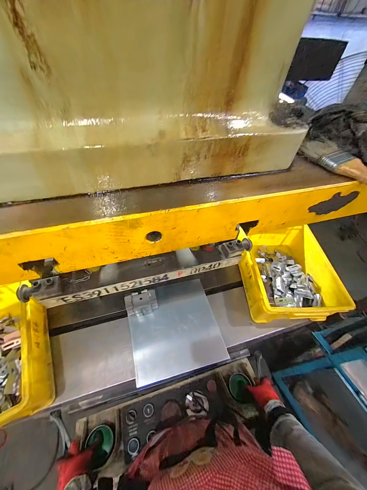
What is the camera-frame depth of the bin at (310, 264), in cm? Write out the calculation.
Edge pixels: (246, 299), (353, 300)
Physical size across the view ≈ 37.5 cm
Size in the image = √((353 − 246)² + (300 − 299)²) = 107 px
Focal length ≈ 190 px
Depth = focal length × physical size ÷ size in the image = 190 × 37.5 ÷ 107 = 66.6 cm
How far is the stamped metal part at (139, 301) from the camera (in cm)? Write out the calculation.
Edge pixels: (125, 307), (157, 299)
Physical size across the view ≈ 10.2 cm
Size in the image = √((157 − 125)² + (307 − 299)²) = 33 px
Depth = focal length × physical size ÷ size in the image = 190 × 10.2 ÷ 33 = 58.7 cm
